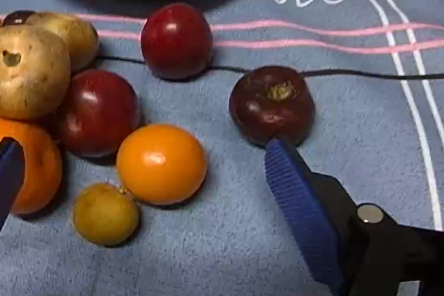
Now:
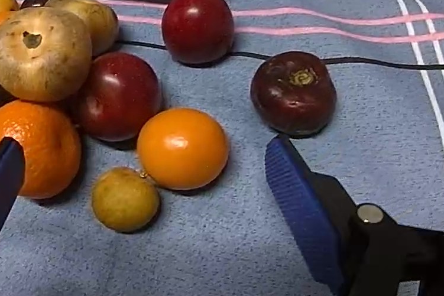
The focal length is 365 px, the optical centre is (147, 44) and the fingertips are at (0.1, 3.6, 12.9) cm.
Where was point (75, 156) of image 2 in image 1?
[56, 172]
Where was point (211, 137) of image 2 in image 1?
[189, 152]
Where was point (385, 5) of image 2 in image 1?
[365, 15]
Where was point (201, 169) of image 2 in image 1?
[180, 183]
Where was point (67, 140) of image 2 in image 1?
[48, 157]
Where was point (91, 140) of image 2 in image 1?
[72, 155]
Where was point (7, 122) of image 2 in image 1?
out of view
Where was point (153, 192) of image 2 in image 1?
[132, 207]
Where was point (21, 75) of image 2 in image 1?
[1, 93]
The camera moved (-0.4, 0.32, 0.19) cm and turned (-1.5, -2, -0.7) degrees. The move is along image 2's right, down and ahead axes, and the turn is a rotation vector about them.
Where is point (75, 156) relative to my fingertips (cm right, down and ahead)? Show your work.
Same point in image 1: (56, 172)
Lens distortion: too large to triangulate
Estimated depth ≈ 15.5 cm
Right of the camera ≈ -3.2 cm
Down from the camera ≈ 5.0 cm
Offset = (right, down, depth) - fingertips = (-3.2, 5.0, 15.5) - (0.1, 3.6, 12.9) = (-3.3, 1.4, 2.6) cm
Would closing now pinch that exact spot? no
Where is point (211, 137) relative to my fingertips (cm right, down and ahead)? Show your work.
Same point in image 1: (189, 152)
Lens distortion: small
With the camera's turn undone = (189, 152) rotated by (1.5, 2, 0.7) degrees = (200, 143)
Parallax in x = 200 - 211 = -11 px
Pixels from centre = 200 - 147 = 53 px
Depth = (focal length × move right - pixels from centre × move ahead) / parallax = (365 × (-0.4) - 53 × 0.19) / (-11) = (-146 - 10.07) / (-11) = -156.07 / (-11) = 14.2 cm
Right of the camera = (x - centre x) × depth / focal length = (211 - 147) × 14.2 / 365 = 2.5 cm
Down from the camera = (y - centre y) × depth / focal length = (137 - 44) × 14.2 / 365 = 3.6 cm
Offset = (right, down, depth) - fingertips = (2.5, 3.6, 14.2) - (0.1, 3.6, 12.9) = (2.4, 0.0, 1.3) cm
Would closing now pinch that exact spot? maybe
